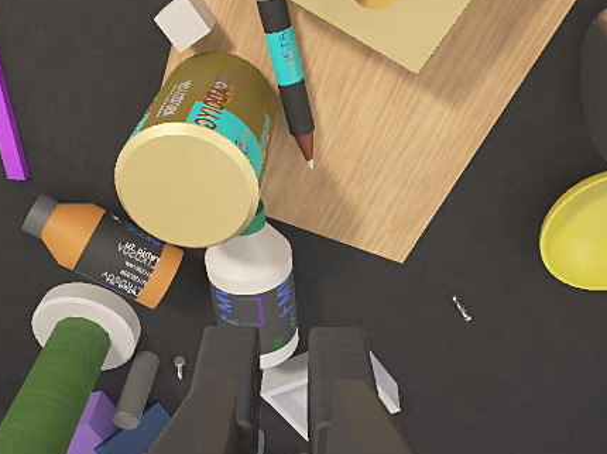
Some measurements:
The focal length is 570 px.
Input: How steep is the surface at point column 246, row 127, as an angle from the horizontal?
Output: 90°
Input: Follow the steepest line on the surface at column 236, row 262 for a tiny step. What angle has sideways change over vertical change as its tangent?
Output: 53°
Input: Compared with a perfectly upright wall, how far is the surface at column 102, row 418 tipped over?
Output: 0°
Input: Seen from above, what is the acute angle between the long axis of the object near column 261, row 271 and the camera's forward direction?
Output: 7°
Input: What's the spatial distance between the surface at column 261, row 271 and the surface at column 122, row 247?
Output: 103 mm
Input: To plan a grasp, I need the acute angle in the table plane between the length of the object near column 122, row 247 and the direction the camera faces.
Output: 60°
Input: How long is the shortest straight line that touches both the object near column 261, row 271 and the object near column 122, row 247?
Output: 21 mm
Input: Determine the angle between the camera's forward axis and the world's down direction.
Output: 35°
